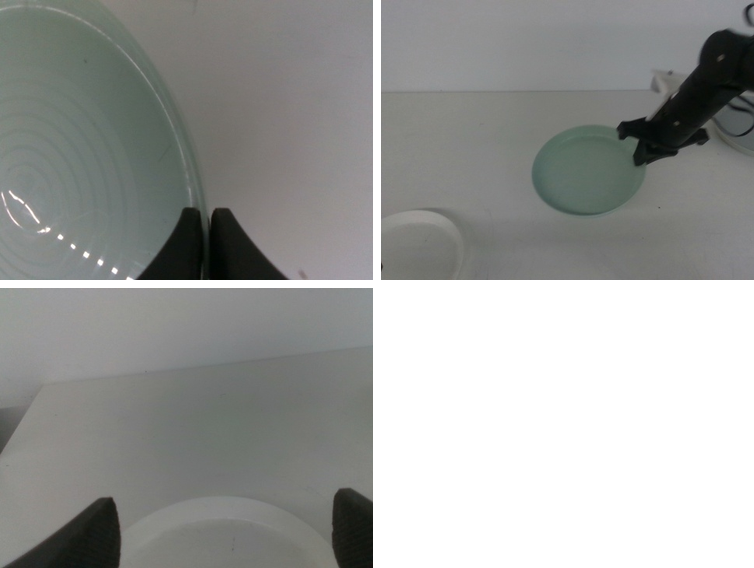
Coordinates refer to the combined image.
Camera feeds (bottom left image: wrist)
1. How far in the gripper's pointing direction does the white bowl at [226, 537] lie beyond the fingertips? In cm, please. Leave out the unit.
15.1
